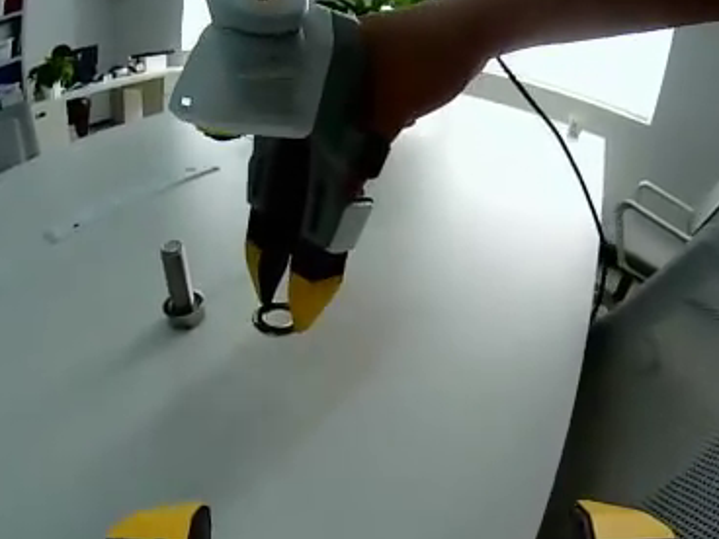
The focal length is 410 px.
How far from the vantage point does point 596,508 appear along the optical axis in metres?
0.085

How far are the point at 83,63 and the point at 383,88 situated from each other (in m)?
4.189

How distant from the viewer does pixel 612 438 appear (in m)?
0.243

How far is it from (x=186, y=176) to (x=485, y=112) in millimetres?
1256

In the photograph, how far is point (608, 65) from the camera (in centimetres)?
186.7

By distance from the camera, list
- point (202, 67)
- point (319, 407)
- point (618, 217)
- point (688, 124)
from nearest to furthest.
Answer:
1. point (202, 67)
2. point (319, 407)
3. point (618, 217)
4. point (688, 124)

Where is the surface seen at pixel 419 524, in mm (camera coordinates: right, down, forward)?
(31, 135, 189)

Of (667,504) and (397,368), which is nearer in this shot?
(667,504)

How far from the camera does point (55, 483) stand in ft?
0.582

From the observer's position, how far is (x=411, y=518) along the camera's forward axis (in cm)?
19.1

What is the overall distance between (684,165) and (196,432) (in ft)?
8.551

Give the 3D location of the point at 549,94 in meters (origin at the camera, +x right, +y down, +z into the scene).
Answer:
(1.119, -1.100, 2.157)

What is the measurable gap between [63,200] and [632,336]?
0.781m

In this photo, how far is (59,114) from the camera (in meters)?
2.146

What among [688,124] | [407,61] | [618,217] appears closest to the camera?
[407,61]

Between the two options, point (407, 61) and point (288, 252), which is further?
point (288, 252)

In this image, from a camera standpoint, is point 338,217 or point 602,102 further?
point 602,102

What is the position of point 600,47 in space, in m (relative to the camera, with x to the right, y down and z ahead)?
(1.348, -1.352, 1.848)

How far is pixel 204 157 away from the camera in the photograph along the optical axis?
696 millimetres

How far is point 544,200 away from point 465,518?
1.940ft

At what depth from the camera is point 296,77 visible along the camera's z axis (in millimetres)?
160

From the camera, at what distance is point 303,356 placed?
0.294m

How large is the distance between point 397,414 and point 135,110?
3.836 meters
